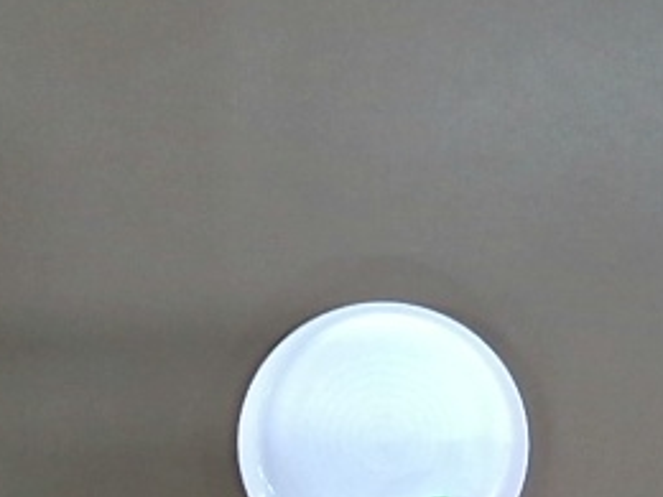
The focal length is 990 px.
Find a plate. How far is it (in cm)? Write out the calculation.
Location: (378, 409)
Opposite edges: (238, 444), (526, 444)
Span in the image = 526 - 238 = 288 px
Real span: about 18.4 cm
Distance from the camera = focal length * real span / span in the image = 990 * 18.4 / 288 = 63.2 cm
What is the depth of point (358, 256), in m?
0.630
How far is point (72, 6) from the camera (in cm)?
61.4
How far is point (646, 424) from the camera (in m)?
0.640
